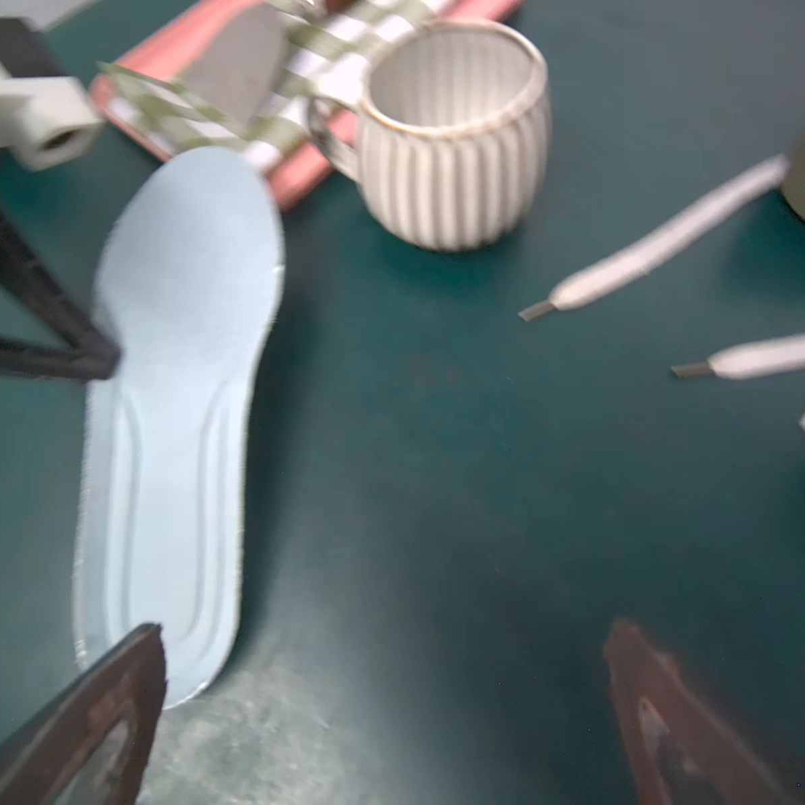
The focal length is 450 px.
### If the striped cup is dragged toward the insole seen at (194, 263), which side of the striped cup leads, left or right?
left

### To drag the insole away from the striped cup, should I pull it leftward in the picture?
yes

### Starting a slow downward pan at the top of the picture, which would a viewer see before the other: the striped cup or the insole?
the striped cup

